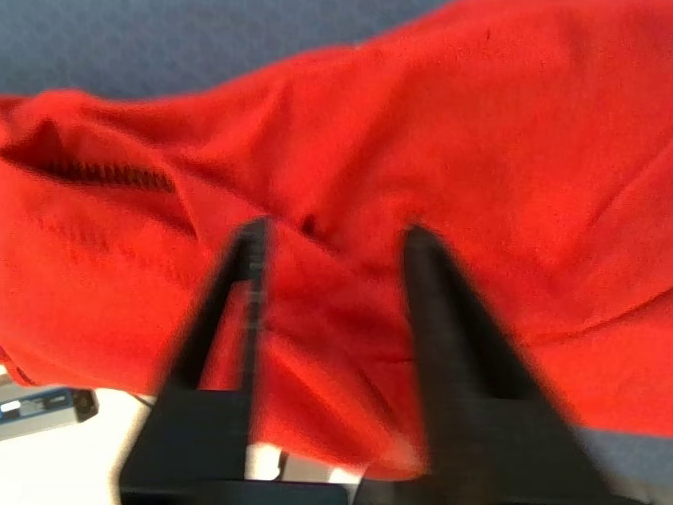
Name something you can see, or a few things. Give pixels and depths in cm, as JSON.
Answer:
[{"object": "garment", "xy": [499, 118], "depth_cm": 14.8}]

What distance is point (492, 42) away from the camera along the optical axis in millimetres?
141

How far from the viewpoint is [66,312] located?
165 millimetres

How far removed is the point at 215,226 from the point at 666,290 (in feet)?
0.434

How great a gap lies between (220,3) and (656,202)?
0.152 metres

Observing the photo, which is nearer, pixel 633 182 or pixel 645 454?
pixel 633 182

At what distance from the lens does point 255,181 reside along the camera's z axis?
0.535 feet

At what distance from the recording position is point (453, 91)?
146mm

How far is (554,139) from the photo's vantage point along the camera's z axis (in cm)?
14.9

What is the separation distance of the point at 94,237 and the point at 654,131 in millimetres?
165

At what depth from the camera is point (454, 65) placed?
0.143 m

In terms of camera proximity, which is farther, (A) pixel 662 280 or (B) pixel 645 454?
(B) pixel 645 454

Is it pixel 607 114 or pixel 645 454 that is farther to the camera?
pixel 645 454

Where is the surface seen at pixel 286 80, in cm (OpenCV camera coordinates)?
(-1.5, -5.1, 15.4)

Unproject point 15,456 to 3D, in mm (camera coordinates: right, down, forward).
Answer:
(-609, 388, 935)

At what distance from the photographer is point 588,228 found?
0.155 metres

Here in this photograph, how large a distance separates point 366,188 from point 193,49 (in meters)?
0.088

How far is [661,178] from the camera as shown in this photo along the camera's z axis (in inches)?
5.80
